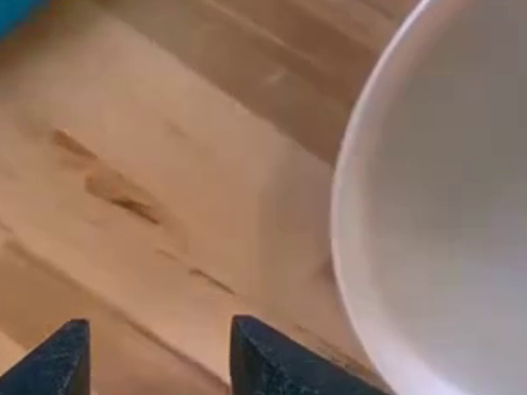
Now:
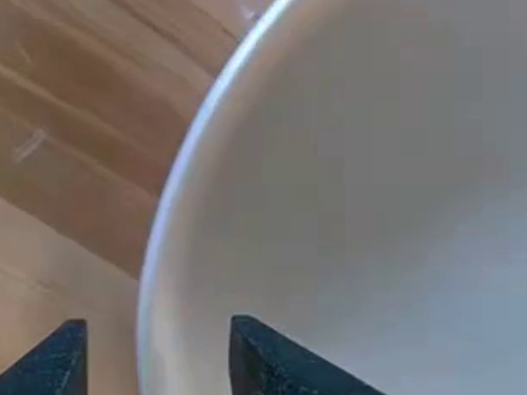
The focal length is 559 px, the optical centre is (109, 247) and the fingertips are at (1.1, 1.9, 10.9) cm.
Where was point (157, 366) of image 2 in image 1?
[343, 240]
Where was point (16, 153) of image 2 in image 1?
[263, 82]
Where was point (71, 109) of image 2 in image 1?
[302, 54]
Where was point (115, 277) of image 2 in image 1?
[321, 168]
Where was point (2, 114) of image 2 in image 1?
[258, 57]
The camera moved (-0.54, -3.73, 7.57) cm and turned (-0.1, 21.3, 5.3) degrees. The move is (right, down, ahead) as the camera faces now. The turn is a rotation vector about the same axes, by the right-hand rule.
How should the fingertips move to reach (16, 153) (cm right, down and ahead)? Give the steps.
Same point in image 1: (263, 82)
Lens distortion: small
Without the rotation = (263, 82) rotated by (0.1, -21.3, -5.3) degrees = (36, 82)
Disparity in y = 82 - 153 = -71 px
Pixels from centre = 82 - 247 = -165 px
Depth = (focal length * move down - pixels from centre * move ahead) / disparity = (559 * (-3.73) - (-165) * 7.57) / (-71) = (-2085.07 - (-1249.05)) / (-71) = -836.02 / (-71) = 11.8 cm
Right of the camera = (x - centre x) * depth / focal length = (16 - 109) * 11.8 / 559 = -2.0 cm
Down from the camera = (y - centre y) * depth / focal length = (153 - 247) * 11.8 / 559 = -2.0 cm
Offset = (right, down, depth) - fingertips = (-2.0, -2.0, 11.8) - (1.1, 1.9, 10.9) = (-3.1, -3.9, 0.9) cm
Between the fingers? no
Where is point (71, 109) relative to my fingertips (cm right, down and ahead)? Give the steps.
Same point in image 1: (302, 54)
Lens distortion: small
Without the rotation = (302, 54) rotated by (0.1, -21.3, -5.3) degrees = (70, 56)
Disparity in y = 56 - 109 = -53 px
Pixels from centre = 56 - 247 = -191 px
Depth = (focal length * move down - pixels from centre * move ahead) / disparity = (559 * (-3.73) - (-191) * 7.57) / (-53) = (-2085.07 - (-1445.87)) / (-53) = -639.2 / (-53) = 12.1 cm
Right of the camera = (x - centre x) * depth / focal length = (71 - 109) * 12.1 / 559 = -0.8 cm
Down from the camera = (y - centre y) * depth / focal length = (109 - 247) * 12.1 / 559 = -3.0 cm
Offset = (right, down, depth) - fingertips = (-0.8, -3.0, 12.1) - (1.1, 1.9, 10.9) = (-1.9, -4.9, 1.2) cm
Between the fingers? no
